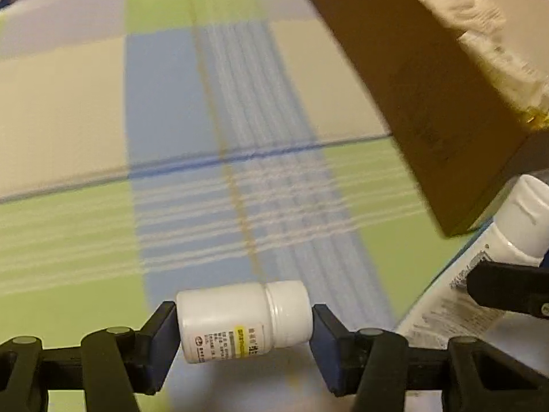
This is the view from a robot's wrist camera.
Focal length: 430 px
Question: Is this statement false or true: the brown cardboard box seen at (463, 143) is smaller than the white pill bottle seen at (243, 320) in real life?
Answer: False.

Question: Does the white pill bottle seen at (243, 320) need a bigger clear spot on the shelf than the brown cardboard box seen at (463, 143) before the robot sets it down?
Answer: No.

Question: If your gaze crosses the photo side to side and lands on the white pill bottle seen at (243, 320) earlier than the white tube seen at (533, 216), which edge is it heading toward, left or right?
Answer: Right.

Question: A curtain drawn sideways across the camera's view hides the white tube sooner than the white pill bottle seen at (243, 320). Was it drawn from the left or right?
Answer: Right.

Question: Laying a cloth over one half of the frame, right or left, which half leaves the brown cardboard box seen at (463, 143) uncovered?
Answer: Left.

